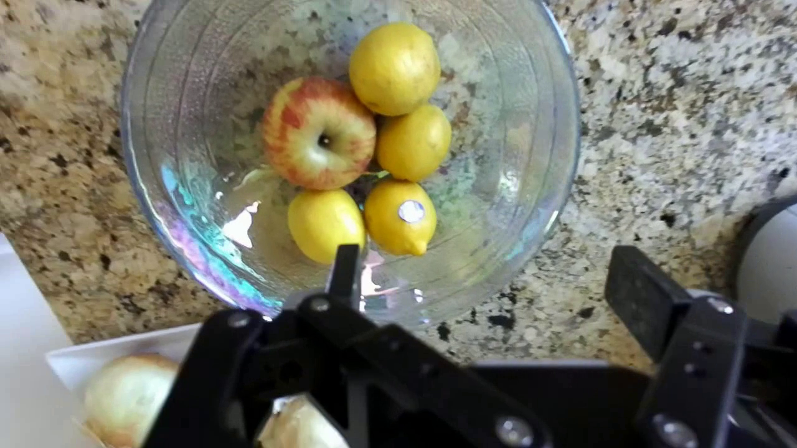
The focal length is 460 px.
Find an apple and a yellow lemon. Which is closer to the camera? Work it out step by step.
Apple: at (319, 125), depth ≈ 31.0 cm
Yellow lemon: at (325, 216), depth ≈ 34.9 cm
Depths: 31.0 < 34.9
Closer to the camera: apple
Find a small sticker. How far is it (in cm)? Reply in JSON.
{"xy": [411, 209], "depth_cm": 35.5}
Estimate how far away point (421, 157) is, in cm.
34.1
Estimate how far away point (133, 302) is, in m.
0.458
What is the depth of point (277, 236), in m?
0.426
